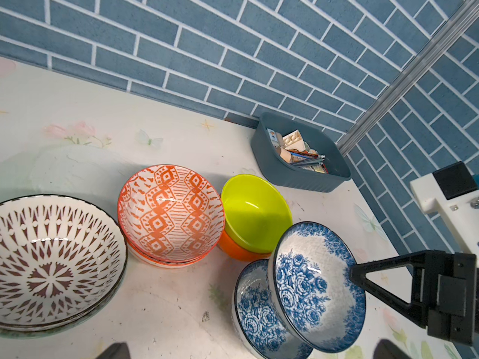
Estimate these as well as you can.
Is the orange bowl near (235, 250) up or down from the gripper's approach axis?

down

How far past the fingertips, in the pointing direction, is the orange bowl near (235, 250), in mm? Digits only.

209

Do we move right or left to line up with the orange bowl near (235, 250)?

left

